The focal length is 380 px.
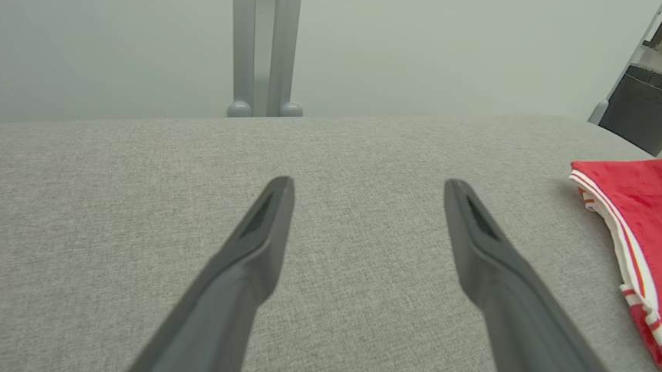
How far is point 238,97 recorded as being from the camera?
2.097ft

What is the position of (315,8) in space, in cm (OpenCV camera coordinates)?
(-2.4, -28.2, 57.9)

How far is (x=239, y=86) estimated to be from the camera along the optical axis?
627 mm

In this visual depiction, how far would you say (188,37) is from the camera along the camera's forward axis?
1.817 ft

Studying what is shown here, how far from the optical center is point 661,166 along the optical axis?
28.9 cm

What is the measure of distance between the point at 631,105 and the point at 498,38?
24.59 inches

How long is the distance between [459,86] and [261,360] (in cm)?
74.0

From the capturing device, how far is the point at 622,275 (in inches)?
9.49

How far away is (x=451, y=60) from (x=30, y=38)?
0.680 m

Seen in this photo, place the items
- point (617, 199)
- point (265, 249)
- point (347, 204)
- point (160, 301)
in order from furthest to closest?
point (617, 199), point (347, 204), point (160, 301), point (265, 249)

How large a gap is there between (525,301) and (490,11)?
76.8 centimetres

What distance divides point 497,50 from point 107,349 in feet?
2.690

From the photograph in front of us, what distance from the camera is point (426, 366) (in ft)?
0.585

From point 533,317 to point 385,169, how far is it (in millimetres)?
247

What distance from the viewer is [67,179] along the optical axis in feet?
0.801

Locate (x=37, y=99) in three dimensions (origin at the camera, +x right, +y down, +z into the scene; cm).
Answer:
(-41.4, -12.3, 53.7)

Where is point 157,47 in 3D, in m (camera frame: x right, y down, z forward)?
(-0.252, -0.202, 0.548)

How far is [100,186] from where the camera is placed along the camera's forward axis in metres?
0.243

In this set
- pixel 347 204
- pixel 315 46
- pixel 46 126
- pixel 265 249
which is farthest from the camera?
pixel 315 46

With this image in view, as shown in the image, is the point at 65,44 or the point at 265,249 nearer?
the point at 265,249

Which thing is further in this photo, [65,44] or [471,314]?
[65,44]

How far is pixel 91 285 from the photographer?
0.186 metres

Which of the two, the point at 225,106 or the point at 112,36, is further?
the point at 225,106
